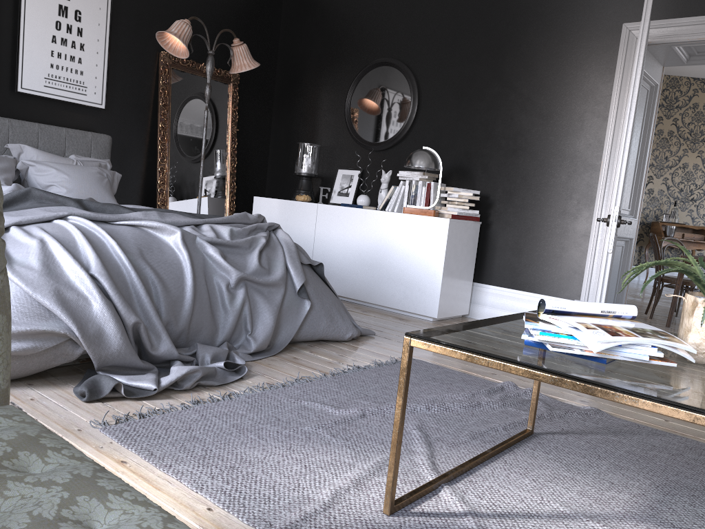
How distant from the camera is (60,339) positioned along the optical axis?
2.63 meters

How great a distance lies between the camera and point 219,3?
6411 millimetres

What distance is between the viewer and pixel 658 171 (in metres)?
11.5

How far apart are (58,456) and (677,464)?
2387mm

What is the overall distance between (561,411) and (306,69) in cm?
513

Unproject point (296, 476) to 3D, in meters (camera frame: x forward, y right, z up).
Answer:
(2.02, -0.19, -0.66)

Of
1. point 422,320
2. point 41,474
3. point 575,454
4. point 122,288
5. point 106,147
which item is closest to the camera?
point 41,474

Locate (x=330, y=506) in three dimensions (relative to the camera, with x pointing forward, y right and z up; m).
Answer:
(1.84, -0.07, -0.69)

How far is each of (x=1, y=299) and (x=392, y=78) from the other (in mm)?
5340

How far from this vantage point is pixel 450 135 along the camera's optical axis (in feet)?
18.8

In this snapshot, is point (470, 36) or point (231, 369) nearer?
point (231, 369)

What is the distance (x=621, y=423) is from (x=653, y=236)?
14.4 feet

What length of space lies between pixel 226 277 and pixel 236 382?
0.72 metres

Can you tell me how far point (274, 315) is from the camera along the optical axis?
358 centimetres

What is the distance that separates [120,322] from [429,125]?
13.0 ft

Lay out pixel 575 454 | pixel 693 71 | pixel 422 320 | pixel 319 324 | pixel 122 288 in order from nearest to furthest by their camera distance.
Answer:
pixel 575 454, pixel 122 288, pixel 319 324, pixel 422 320, pixel 693 71

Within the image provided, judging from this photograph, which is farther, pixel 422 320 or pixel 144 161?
pixel 144 161

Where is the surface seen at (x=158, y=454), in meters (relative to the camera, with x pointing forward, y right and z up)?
(2.07, -0.66, -0.60)

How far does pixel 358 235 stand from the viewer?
5.63 meters

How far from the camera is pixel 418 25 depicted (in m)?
5.93

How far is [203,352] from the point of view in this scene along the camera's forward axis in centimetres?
311

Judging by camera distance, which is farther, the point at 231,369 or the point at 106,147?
the point at 106,147

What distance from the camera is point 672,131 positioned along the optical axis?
1140 centimetres
